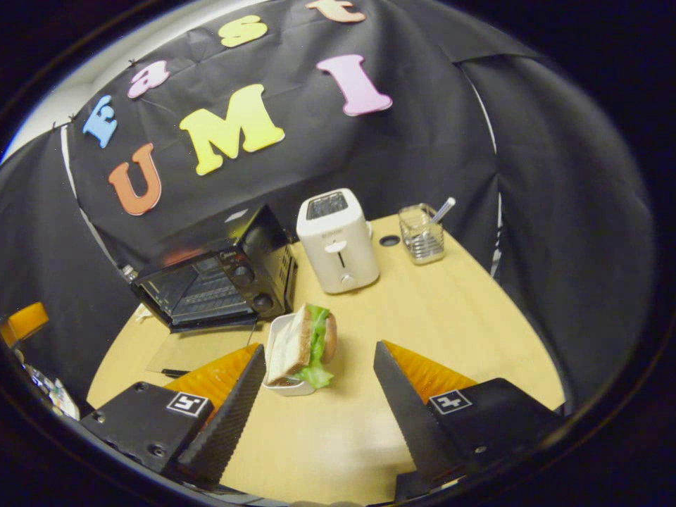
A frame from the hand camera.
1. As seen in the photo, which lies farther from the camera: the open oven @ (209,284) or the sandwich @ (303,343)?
the open oven
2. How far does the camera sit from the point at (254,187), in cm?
71.2 centimeters
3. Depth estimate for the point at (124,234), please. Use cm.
72.7 centimeters
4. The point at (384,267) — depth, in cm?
47.1 centimeters
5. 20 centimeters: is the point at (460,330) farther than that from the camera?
yes
